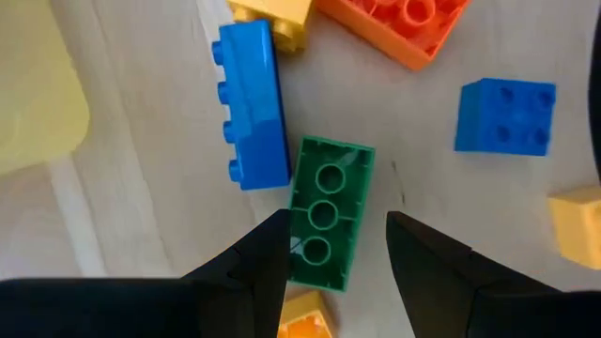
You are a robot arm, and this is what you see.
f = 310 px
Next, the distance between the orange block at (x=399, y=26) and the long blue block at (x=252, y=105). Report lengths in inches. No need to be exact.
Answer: ~3 inches
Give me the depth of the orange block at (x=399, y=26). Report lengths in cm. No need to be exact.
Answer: ~13 centimeters
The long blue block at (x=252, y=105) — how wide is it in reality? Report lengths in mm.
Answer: ~20 millimeters
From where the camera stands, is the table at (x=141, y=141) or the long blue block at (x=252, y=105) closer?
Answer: the long blue block
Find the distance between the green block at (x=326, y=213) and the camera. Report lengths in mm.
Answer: ~132 millimeters
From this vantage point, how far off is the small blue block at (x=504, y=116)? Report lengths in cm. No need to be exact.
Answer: ~13 centimeters
